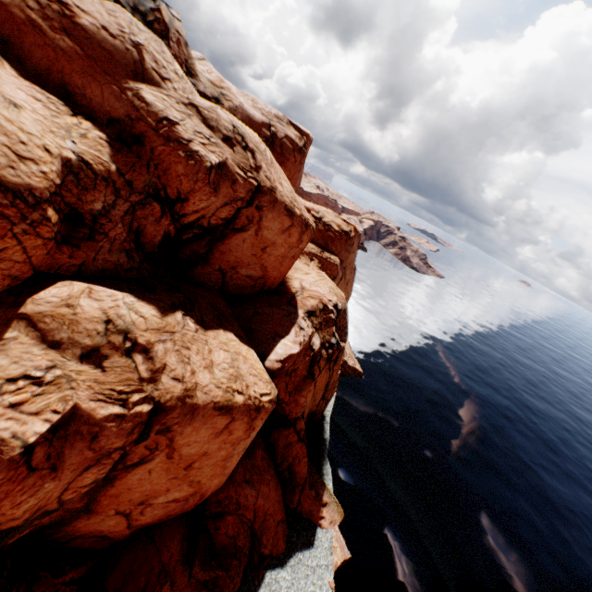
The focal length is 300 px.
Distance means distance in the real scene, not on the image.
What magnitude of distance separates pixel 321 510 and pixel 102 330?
25.3m

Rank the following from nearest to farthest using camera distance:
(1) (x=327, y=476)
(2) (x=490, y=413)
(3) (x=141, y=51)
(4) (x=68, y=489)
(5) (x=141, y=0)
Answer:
(4) (x=68, y=489) → (3) (x=141, y=51) → (5) (x=141, y=0) → (1) (x=327, y=476) → (2) (x=490, y=413)

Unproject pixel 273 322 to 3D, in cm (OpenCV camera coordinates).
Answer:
(-194, 225, 2530)

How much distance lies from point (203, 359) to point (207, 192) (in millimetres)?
10327

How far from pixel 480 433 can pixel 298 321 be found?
44.4 meters

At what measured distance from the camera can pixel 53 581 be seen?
14.8 m

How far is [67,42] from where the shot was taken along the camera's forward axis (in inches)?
590

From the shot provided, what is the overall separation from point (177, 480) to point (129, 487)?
2395 mm

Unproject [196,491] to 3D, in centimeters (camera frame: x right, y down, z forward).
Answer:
(-595, 1170, 1770)

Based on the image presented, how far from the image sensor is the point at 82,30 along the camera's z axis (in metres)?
15.5

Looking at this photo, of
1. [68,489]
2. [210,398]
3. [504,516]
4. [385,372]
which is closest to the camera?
[68,489]

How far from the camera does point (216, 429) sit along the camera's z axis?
1641 cm

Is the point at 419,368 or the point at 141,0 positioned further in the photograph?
the point at 419,368

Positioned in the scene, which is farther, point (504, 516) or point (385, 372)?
point (385, 372)

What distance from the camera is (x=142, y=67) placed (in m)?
17.3

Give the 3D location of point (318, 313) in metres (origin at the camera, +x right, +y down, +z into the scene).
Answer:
(2.14, 1.62, 28.02)

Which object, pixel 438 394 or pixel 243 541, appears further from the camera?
pixel 438 394

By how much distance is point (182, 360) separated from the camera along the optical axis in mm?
15148

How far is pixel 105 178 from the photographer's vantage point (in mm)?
14953

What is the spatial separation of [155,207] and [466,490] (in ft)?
155

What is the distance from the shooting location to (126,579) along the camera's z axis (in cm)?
1639

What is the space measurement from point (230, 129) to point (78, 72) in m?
8.69

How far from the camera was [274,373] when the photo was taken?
22.0 meters
